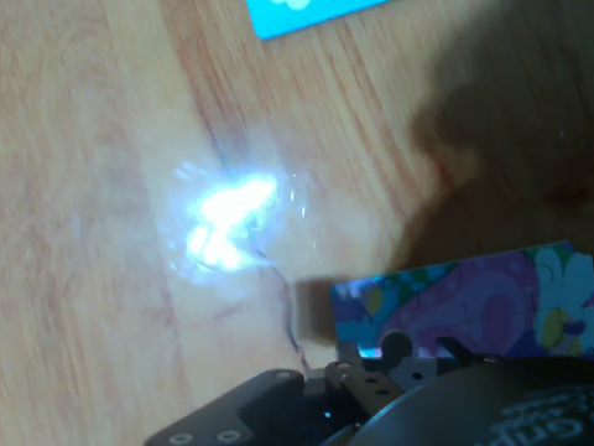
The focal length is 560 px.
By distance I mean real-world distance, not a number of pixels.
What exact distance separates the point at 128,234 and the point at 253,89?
0.091m

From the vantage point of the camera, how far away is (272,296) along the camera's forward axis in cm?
26.7

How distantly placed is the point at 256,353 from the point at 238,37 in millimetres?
149

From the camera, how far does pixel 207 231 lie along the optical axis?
10.48 inches

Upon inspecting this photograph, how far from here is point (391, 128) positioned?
26.0 centimetres

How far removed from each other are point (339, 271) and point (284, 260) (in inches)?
1.06

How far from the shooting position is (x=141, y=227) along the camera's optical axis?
26.7 centimetres

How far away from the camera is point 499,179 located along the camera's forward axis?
0.260m

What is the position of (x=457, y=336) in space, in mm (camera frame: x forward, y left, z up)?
(263, -75, -53)

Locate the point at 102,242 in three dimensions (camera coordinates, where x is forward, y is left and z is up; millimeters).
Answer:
(269, 93, -9)

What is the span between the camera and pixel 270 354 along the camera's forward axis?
0.882 ft

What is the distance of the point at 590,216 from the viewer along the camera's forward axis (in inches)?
10.22

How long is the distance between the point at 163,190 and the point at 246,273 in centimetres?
5.6

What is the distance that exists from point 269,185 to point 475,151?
0.098m

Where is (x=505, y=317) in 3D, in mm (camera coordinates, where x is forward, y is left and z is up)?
(261, -98, -44)

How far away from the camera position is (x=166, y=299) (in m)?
0.269

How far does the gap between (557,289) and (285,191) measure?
0.442 feet

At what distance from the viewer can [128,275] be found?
26.9 cm
